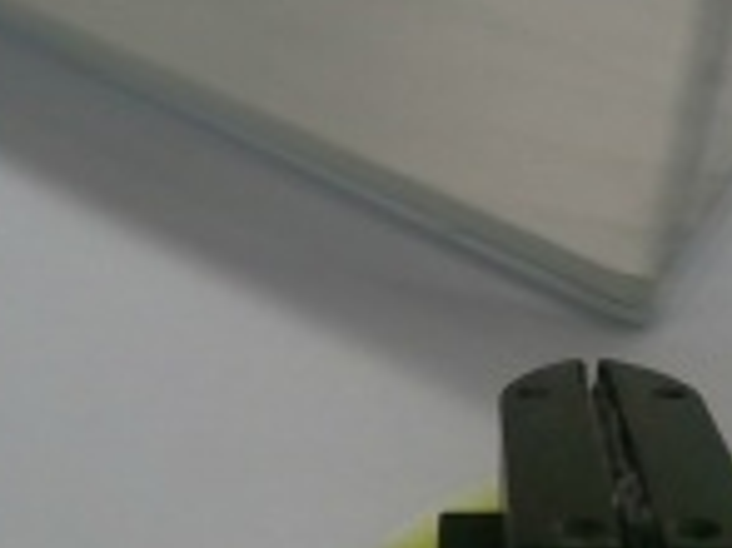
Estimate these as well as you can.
### Please compare the spot at (2, 351) and the spot at (580, 47) and say which is nearer to the camera.
spot at (2, 351)

### How far away does the spot at (674, 246) sit from the point where this was shot? I need it in centimetres. Leave out the unit.
25.1

### which is nearer, the spot at (341, 146) or the spot at (186, 445)
spot at (186, 445)

